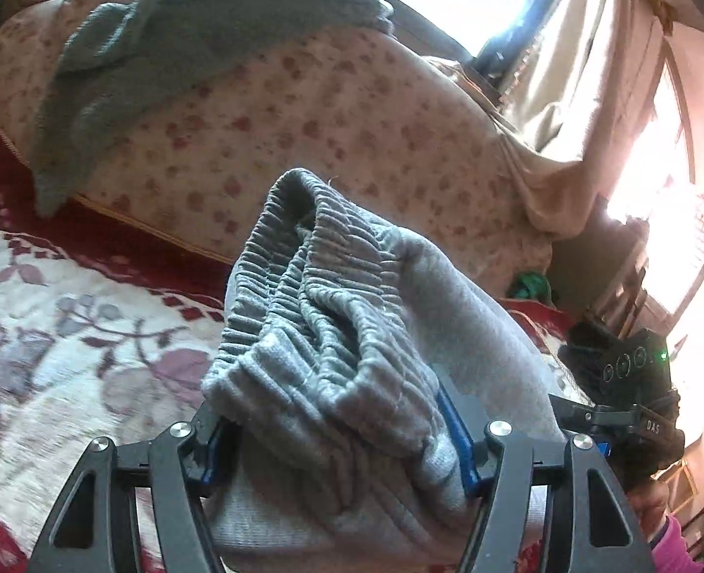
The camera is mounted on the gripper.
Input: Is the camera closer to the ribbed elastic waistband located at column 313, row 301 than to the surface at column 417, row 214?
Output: yes
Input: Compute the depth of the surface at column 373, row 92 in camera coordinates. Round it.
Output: 18in
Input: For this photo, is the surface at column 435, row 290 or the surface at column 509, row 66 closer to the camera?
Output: the surface at column 435, row 290
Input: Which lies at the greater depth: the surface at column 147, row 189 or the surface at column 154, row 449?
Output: the surface at column 147, row 189
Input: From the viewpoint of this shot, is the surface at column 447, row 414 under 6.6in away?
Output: yes
